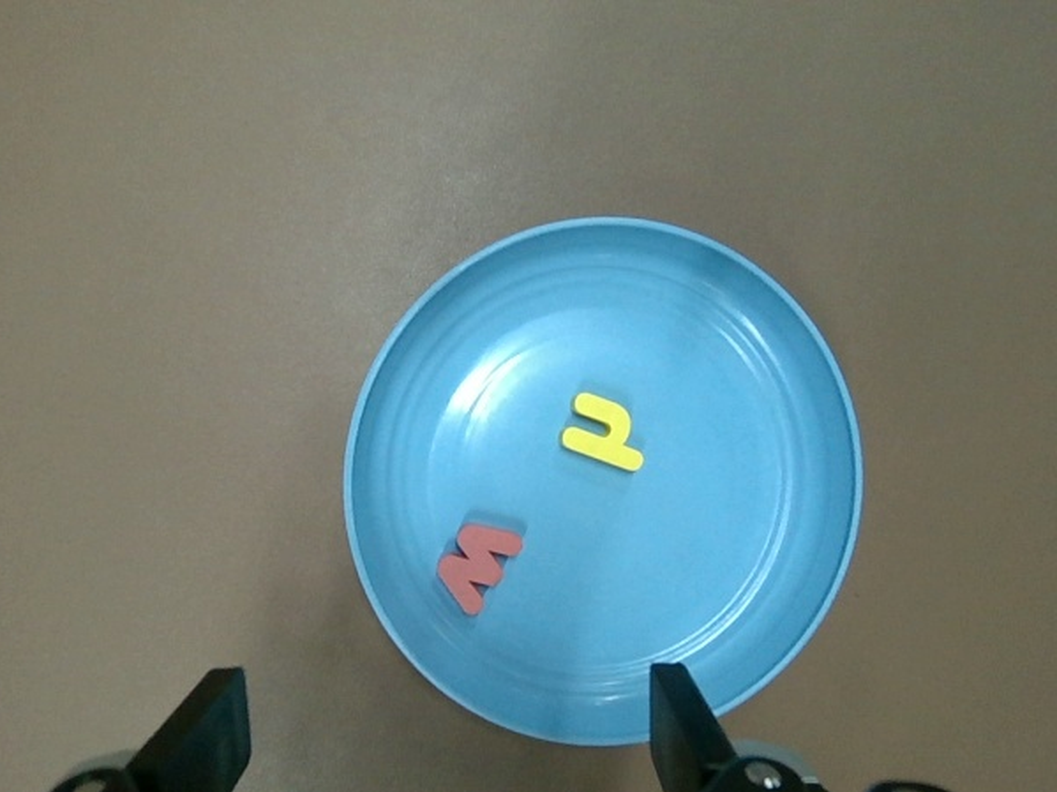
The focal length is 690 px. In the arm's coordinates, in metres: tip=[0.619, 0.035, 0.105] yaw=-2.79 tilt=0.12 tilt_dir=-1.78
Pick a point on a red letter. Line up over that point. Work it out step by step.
Red letter: pixel (480, 563)
Where the gripper would land: (449, 576)
Offset right in the picture ~ 0.012 m
Offset up in the picture ~ 0.005 m
Picture right, in the arm's axes = (cos(yaw), sin(yaw)) = (cos(-2.79), sin(-2.79)) = (-0.939, -0.344)
Picture up, in the arm's axes = (-sin(yaw), cos(yaw)) = (0.344, -0.939)
Move = offset right * picture right + offset up * picture up = 0.012 * (-0.939, -0.344) + 0.005 * (0.344, -0.939) = (-0.010, -0.009) m
Target = tip + move = (0.619, 0.035) + (-0.010, -0.009) = (0.609, 0.026) m
Length of the move = sqrt((-0.010)**2 + (-0.009)**2) = 0.013 m
Lined up before the move (within 0.02 m)? 0.013 < 0.02, so yes
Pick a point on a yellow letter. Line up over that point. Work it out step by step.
Yellow letter: pixel (604, 450)
Where the gripper would land: (449, 576)
Offset right in the picture ~ 0.061 m
Offset up in the picture ~ 0.048 m
Picture right, in the arm's axes = (cos(yaw), sin(yaw)) = (cos(-2.79), sin(-2.79)) = (-0.939, -0.344)
Picture up, in the arm's axes = (-sin(yaw), cos(yaw)) = (0.344, -0.939)
Move = offset right * picture right + offset up * picture up = 0.061 * (-0.939, -0.344) + 0.048 * (0.344, -0.939) = (-0.041, -0.066) m
Target = tip + move = (0.619, 0.035) + (-0.041, -0.066) = (0.578, -0.031) m
Length of the move = sqrt((-0.041)**2 + (-0.066)**2) = 0.078 m
Lined up before the move (within 0.02 m)? 0.078 >= 0.02, so no
